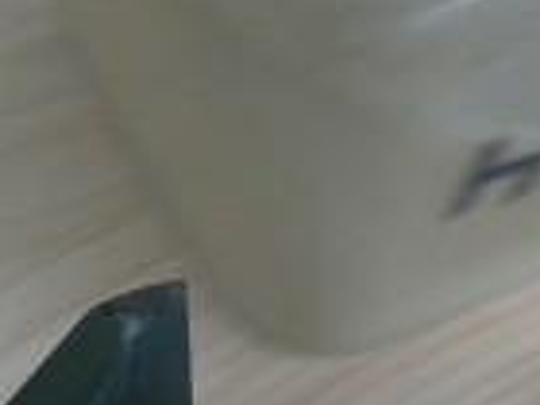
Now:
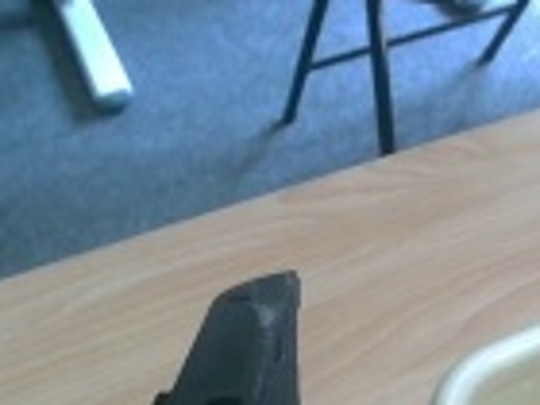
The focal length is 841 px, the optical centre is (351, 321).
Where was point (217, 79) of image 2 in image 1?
out of view
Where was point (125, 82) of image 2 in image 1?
out of view
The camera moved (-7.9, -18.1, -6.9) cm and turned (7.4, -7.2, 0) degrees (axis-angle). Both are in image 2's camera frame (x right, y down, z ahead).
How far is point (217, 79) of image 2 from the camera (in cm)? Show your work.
Same point in image 1: out of view, so can't triangulate
Depth by eye ≈ 157.9 cm
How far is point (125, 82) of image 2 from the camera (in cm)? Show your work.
Same point in image 1: out of view, so can't triangulate
Depth by eye ≈ 152.6 cm
